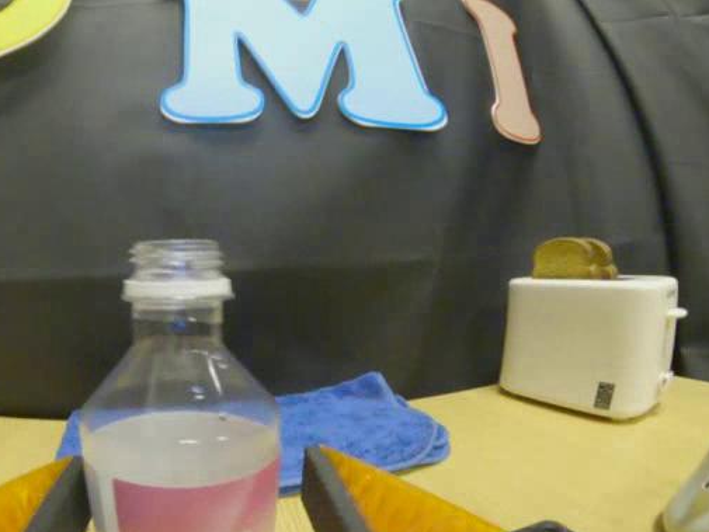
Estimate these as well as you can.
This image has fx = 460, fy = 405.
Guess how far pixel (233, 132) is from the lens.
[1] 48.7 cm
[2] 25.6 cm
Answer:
[1] 48.7 cm
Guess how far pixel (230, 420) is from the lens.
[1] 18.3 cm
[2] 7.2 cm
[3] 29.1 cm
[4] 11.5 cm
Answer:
[4] 11.5 cm
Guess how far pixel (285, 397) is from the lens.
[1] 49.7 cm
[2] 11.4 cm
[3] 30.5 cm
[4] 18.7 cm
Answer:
[1] 49.7 cm
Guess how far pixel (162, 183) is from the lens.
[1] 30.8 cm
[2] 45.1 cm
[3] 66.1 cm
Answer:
[2] 45.1 cm
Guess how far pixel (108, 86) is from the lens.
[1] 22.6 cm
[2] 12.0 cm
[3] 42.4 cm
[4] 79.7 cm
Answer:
[3] 42.4 cm
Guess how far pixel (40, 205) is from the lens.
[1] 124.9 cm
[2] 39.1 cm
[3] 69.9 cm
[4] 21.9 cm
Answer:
[2] 39.1 cm
